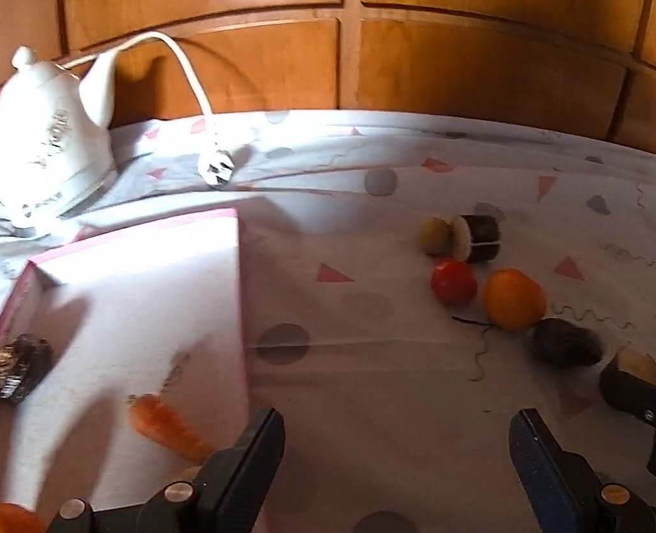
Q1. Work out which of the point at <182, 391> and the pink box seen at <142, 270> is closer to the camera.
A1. the point at <182, 391>

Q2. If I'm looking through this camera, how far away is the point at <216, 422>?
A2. 17.7 cm

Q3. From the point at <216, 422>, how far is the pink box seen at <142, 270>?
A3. 14.4 cm

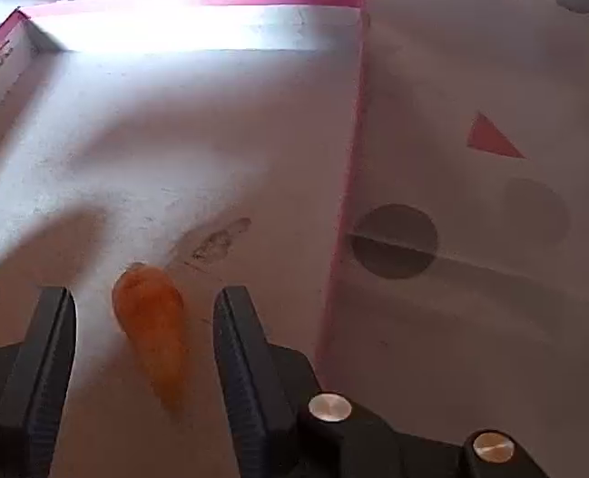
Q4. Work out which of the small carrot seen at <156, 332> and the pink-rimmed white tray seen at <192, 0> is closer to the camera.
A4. the small carrot

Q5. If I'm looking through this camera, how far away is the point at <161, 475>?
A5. 15.3 cm

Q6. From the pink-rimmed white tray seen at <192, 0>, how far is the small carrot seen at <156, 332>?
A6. 15.9 cm

